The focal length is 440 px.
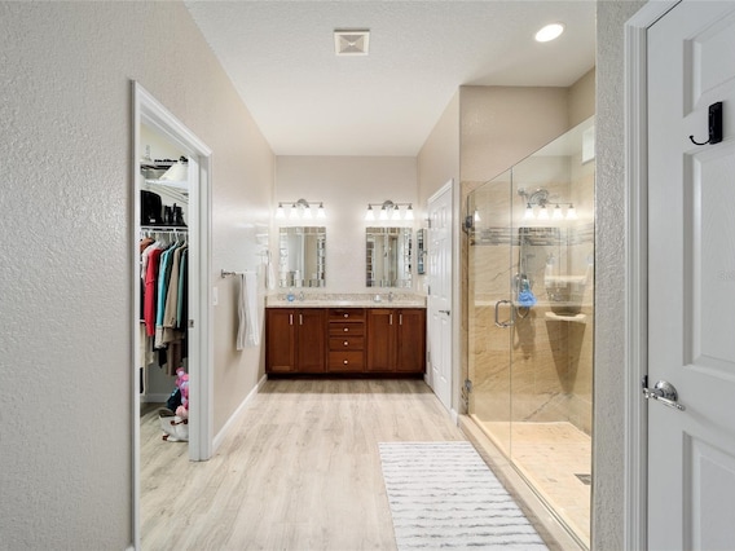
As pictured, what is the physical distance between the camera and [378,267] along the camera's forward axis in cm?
538

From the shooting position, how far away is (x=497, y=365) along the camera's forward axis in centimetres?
331

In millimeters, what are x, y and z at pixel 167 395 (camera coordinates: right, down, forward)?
(-1800, 1076, 3858)

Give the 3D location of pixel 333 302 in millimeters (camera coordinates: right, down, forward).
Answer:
(-396, 302, 4965)

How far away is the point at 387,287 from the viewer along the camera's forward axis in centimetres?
539

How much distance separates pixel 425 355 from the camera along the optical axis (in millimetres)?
4770

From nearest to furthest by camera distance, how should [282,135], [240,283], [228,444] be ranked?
[228,444], [240,283], [282,135]

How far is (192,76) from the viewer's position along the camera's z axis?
239cm

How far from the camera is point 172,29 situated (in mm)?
2114

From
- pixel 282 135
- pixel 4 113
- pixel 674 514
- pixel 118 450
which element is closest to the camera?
pixel 4 113

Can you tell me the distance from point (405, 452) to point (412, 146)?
336 cm

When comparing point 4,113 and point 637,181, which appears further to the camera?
point 637,181

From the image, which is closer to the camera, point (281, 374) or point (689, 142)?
point (689, 142)

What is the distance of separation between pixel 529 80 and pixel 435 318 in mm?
2200

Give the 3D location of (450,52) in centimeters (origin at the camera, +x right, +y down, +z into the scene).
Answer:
(54, -145, 287)

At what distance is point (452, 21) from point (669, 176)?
1756 mm

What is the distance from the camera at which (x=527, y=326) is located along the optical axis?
3115 mm

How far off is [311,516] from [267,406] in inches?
72.2

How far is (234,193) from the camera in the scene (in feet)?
11.0

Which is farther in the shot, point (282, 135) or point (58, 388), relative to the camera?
point (282, 135)

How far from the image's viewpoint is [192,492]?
90.7 inches

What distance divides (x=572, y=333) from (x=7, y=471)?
2958 mm

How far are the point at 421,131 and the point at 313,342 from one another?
8.15ft
